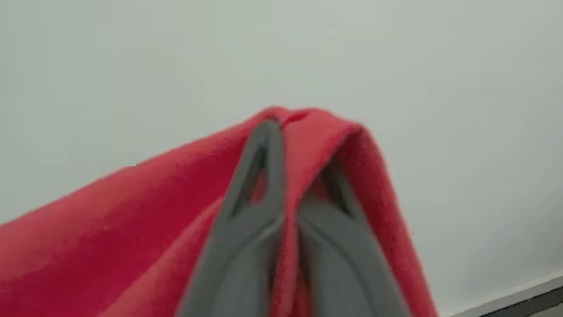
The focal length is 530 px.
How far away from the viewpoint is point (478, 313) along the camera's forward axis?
0.90 m

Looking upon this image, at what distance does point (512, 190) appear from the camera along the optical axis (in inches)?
32.19

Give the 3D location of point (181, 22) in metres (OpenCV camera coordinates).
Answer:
(-0.115, -0.158, 0.592)

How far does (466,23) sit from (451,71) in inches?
2.66

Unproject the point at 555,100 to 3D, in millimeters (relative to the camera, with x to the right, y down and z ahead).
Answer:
(404, -85, 767)

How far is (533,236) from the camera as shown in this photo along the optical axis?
34.28 inches

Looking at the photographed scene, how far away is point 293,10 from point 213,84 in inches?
5.24

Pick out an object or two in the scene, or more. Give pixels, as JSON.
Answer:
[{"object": "red jersey", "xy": [69, 287]}]

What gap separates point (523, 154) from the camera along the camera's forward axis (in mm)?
794

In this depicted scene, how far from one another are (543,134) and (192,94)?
1.721 ft

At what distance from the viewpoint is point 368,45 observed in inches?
25.96

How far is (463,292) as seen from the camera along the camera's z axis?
0.88m

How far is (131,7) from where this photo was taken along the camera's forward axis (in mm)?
571

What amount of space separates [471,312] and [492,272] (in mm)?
75

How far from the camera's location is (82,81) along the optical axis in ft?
1.94
